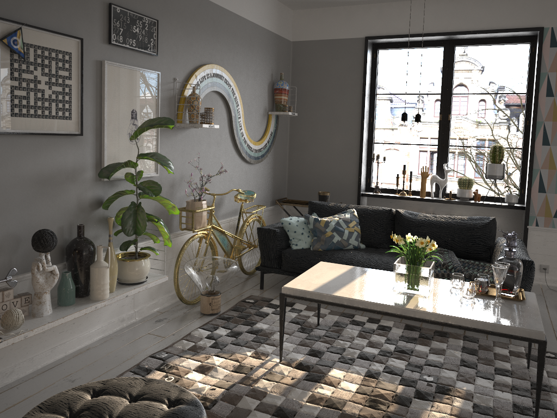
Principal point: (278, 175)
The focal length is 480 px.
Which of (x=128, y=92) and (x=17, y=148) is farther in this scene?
(x=128, y=92)

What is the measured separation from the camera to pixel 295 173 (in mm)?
6094

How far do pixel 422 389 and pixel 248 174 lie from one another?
297 centimetres

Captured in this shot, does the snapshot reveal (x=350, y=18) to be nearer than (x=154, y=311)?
No

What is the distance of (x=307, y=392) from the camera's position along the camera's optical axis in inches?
105

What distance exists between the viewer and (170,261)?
4.03m

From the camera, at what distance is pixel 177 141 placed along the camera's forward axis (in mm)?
4007

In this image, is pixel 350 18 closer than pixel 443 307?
No

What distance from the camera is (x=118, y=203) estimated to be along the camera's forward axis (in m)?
3.43

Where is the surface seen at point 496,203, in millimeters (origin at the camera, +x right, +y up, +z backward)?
(2349, -298, -5175)

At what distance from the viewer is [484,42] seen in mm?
5278

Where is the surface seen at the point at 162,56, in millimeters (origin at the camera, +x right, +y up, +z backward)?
(-905, 933, -3768)

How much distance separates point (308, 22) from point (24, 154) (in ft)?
13.3

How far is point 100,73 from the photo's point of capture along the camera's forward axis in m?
3.20

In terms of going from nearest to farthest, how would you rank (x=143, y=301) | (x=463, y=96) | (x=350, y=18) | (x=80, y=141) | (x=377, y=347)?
(x=80, y=141)
(x=377, y=347)
(x=143, y=301)
(x=350, y=18)
(x=463, y=96)

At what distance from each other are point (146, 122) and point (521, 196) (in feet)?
13.4

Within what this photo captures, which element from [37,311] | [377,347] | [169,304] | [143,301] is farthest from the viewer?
[169,304]

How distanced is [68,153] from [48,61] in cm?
57

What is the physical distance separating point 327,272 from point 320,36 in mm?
3477

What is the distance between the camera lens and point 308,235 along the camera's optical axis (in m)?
4.49

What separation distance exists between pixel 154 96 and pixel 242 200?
1465 mm

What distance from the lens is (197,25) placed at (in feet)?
13.7

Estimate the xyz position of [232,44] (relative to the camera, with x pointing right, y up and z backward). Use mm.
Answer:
(-451, 1285, -4717)
